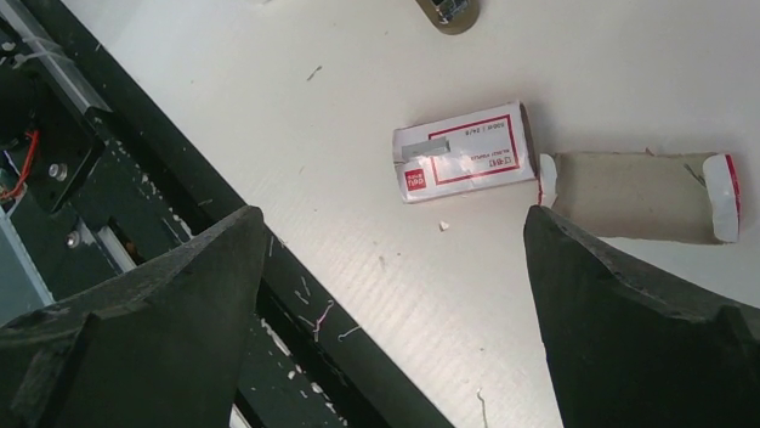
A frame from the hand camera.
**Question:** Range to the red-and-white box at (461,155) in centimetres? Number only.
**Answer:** 25

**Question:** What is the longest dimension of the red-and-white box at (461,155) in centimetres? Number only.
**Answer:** 7

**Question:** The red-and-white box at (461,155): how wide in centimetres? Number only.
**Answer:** 4

